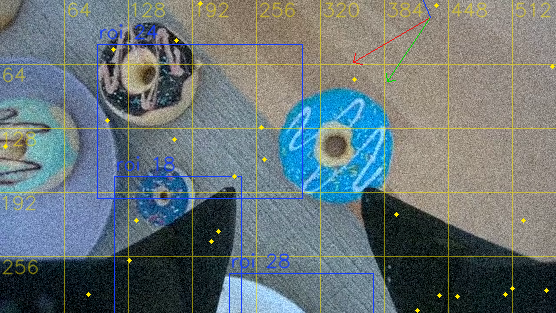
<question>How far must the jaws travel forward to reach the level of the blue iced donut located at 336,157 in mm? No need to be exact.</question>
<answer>Looks like 97 mm.</answer>
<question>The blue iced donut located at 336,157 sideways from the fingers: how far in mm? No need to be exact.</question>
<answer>That's 33 mm to the right.</answer>
